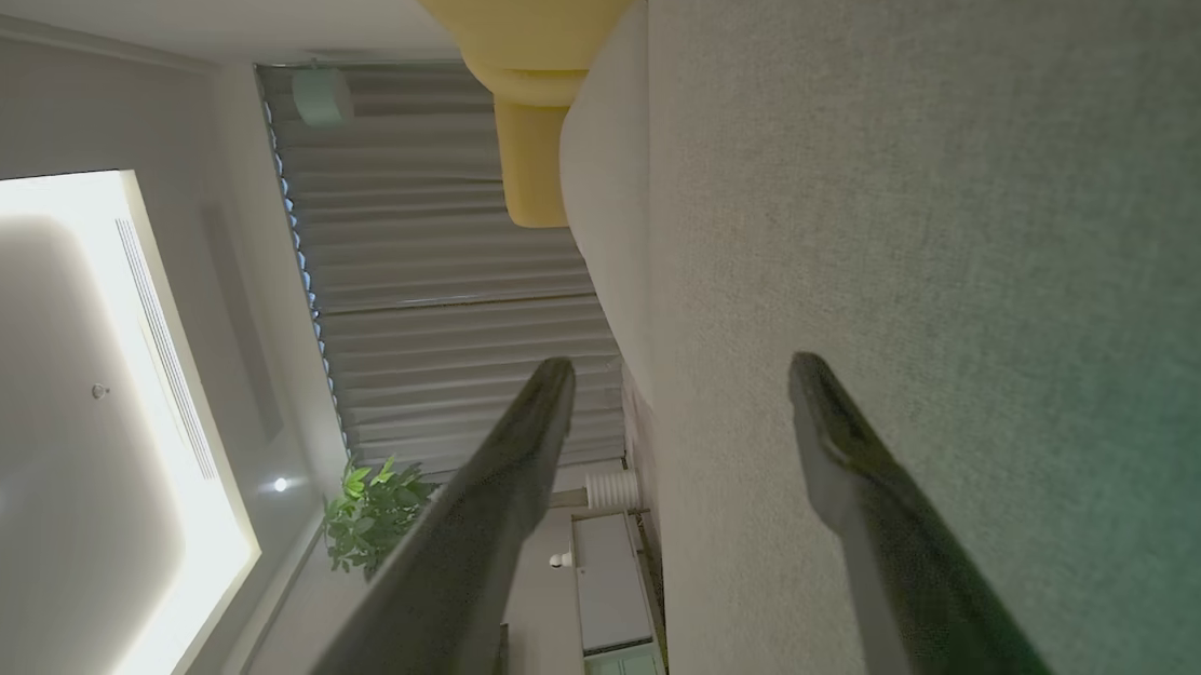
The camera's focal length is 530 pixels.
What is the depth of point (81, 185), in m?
2.189
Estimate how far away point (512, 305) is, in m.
3.834
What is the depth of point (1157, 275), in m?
0.076
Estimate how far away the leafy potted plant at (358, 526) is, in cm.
304.1
